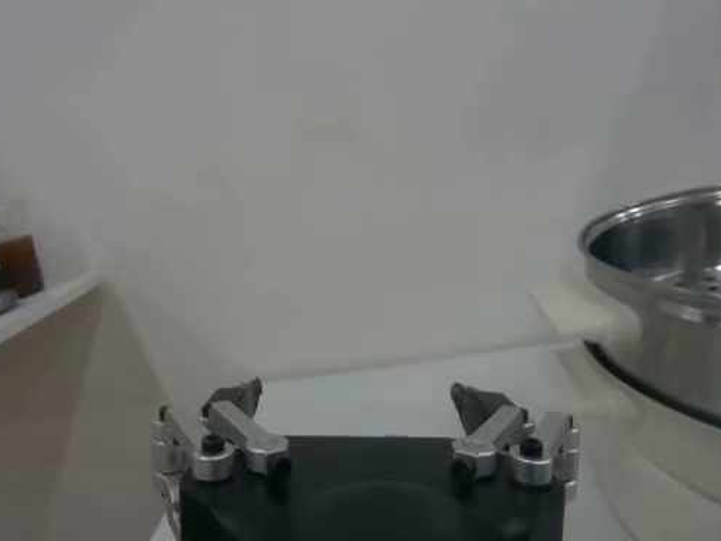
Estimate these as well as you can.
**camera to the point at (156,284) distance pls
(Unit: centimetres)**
Maybe 69.6 centimetres.

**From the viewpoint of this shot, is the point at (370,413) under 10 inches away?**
No

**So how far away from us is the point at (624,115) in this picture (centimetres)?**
It's roughly 58.7 centimetres from the lens.

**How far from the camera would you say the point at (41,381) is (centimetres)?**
It's 75.6 centimetres away.

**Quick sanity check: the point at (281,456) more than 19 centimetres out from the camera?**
No

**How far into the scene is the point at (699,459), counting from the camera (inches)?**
I'd say 10.9 inches.

